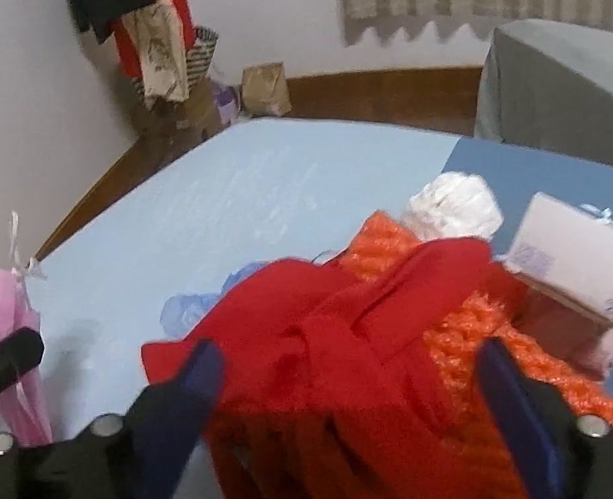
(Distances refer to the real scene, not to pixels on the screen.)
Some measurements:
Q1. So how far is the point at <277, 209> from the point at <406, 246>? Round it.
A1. About 18 centimeters

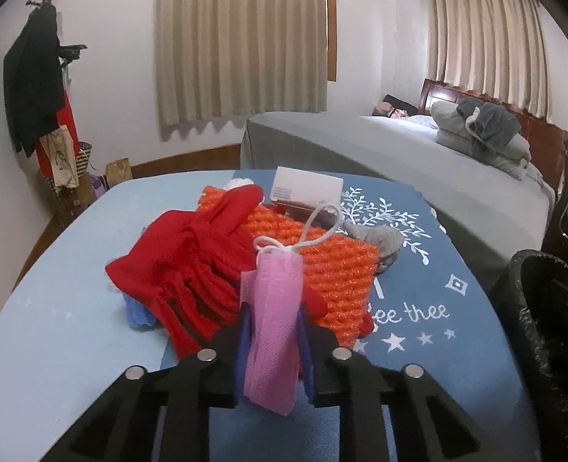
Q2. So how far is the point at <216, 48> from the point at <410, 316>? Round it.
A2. About 210 centimeters

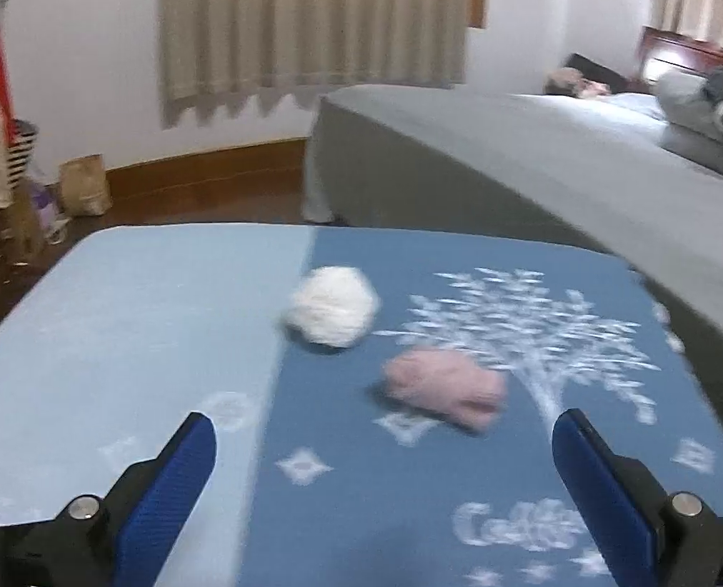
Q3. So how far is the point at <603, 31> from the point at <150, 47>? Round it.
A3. About 272 centimeters

